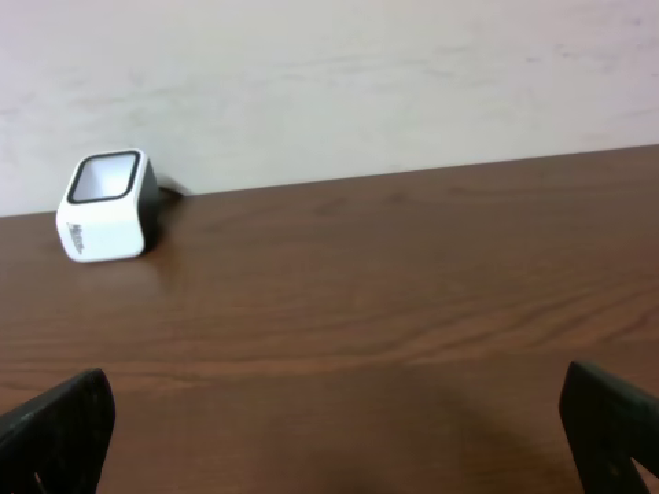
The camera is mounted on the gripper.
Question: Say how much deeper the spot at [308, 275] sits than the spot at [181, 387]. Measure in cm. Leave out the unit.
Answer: 10.6

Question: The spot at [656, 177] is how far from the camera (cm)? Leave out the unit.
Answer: 52.1

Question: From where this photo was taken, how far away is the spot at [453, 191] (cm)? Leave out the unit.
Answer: 54.6

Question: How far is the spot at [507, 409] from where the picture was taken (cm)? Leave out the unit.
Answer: 27.9

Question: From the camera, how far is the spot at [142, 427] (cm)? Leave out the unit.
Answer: 29.4

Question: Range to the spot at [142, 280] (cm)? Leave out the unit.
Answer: 44.9

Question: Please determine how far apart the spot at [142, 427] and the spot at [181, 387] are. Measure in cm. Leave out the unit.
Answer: 3.7

